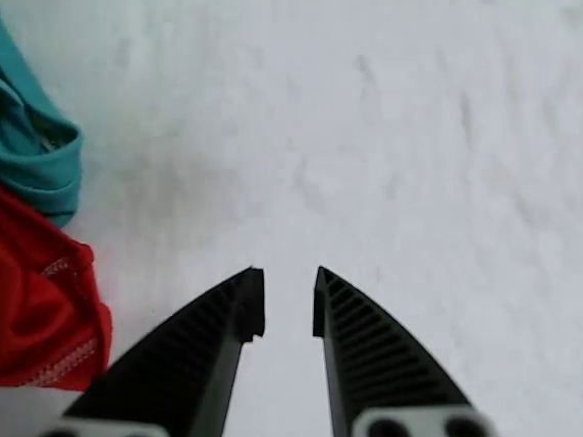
Of the red shirt at (11, 299) and the surface at (544, 124), the one in front from the camera's view is the red shirt at (11, 299).
The estimated depth of the surface at (173, 23) from the camera is 164 millimetres.
As the crow flies, the surface at (351, 151) to the red shirt at (11, 299) is 123 millimetres.
The distance separating the surface at (235, 131) and the surface at (496, 294) is roughly 114 millimetres.
The camera sees the surface at (496, 294) at a depth of 176 millimetres.
The photo places the surface at (460, 218) at a depth of 172 millimetres.
The camera sees the surface at (434, 224) at a depth of 173 millimetres.
